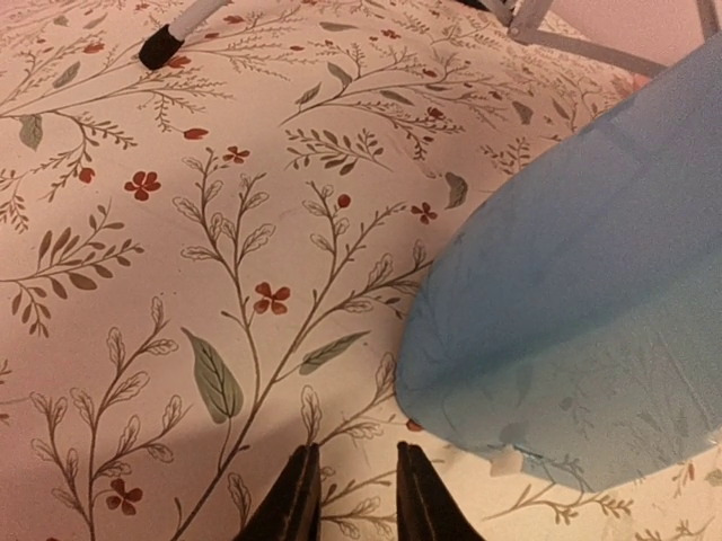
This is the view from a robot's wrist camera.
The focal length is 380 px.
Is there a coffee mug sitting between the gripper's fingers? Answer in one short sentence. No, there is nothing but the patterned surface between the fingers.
Estimate depth: pixel 73,70. (Unit: cm) approx. 17.8cm
Estimate how far the floral cloth located at 169,282 lies from pixel 73,70 in the physical scene. (Unit: cm) approx. 17.9cm
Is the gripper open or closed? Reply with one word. Open
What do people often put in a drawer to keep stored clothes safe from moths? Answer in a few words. Cedar blocks or lavender sachets
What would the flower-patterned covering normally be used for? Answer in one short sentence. It is normally used to cover and decorate a surface such as a table.
Is it the case that the floral cloth located at 169,282 is closer to the camera than pixel 318,500? True or false? false
